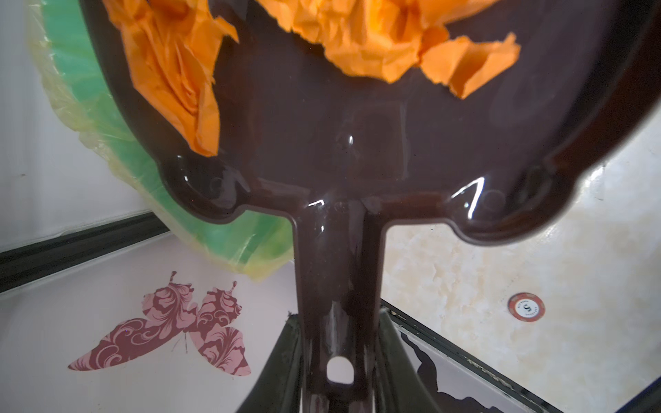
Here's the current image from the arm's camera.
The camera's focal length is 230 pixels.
Query: From the camera, how far is the point at (452, 378)? Answer in a sentence.
Result: Its depth is about 386 millimeters.
Query: Camera-to-point at (447, 316) range? Tell me briefly.
Result: Maybe 353 millimeters.
Query: Can you estimate how far the point at (117, 288) is from the point at (493, 375)? Tell me briefly.
Result: Just about 594 millimeters.
